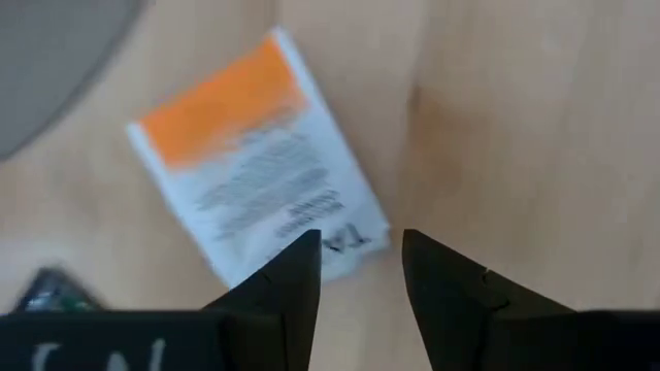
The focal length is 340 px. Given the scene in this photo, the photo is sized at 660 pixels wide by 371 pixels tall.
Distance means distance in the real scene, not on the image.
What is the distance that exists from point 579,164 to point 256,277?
10.7 cm

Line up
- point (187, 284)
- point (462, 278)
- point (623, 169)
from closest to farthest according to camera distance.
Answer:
point (462, 278) < point (623, 169) < point (187, 284)

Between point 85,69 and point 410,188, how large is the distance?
12.2cm

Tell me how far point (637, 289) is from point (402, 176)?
0.090 meters

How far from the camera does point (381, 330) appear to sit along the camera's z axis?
12.7cm

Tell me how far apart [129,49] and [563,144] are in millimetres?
150

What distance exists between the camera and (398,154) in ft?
0.371

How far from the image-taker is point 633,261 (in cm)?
11.2

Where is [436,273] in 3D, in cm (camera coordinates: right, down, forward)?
(2.4, 2.0, 7.7)

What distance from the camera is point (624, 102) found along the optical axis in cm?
10.3

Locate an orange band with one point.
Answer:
(225, 104)

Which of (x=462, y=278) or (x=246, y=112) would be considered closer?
(x=462, y=278)

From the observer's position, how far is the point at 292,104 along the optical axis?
0.110 m

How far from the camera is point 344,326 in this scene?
0.128 m

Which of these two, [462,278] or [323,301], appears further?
[323,301]

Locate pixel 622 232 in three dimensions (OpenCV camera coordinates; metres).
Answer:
(0.097, 0.015, 0.111)

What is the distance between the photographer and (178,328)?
35mm

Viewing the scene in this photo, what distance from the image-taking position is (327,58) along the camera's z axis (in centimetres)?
10.9
